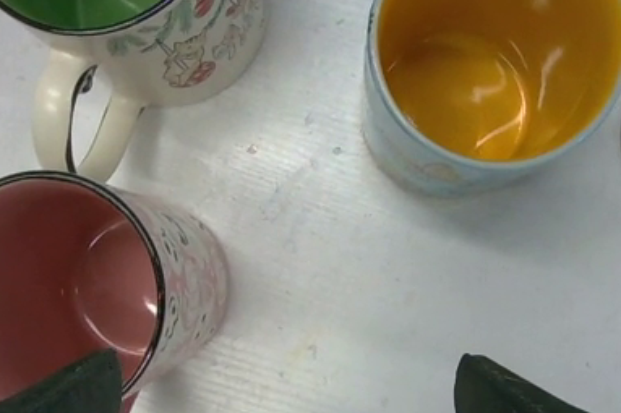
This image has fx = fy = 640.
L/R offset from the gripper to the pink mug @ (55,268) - left 11 centimeters
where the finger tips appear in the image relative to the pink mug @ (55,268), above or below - below
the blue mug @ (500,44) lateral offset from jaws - right 10 centimeters
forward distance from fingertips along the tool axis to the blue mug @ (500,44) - 19 centimeters
